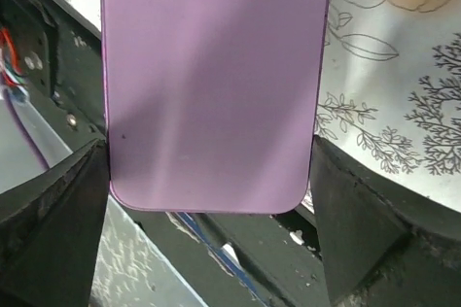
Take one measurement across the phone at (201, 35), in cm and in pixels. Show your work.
Real size: about 6.7 cm
Edge pixels: (103, 35), (323, 35)
Apparent size = 323 - 103 = 220 px
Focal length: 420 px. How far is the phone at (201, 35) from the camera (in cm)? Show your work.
Depth = focal length * real size / apparent size = 420 * 6.7 / 220 = 12.8 cm
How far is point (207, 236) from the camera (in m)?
0.258
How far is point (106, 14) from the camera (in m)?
0.127
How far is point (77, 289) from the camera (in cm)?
10.9
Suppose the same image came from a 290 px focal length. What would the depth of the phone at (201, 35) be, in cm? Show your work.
Depth = focal length * real size / apparent size = 290 * 6.7 / 220 = 8.8 cm
